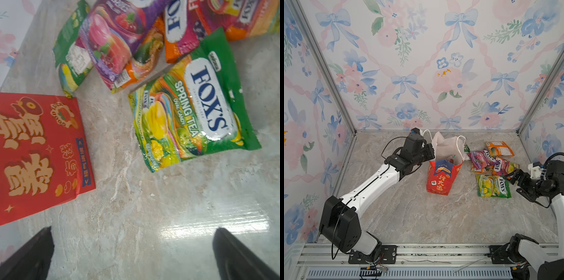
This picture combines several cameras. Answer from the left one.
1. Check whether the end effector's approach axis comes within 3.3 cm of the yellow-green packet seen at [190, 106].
No.
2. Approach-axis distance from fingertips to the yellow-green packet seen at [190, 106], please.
Approx. 159 mm.
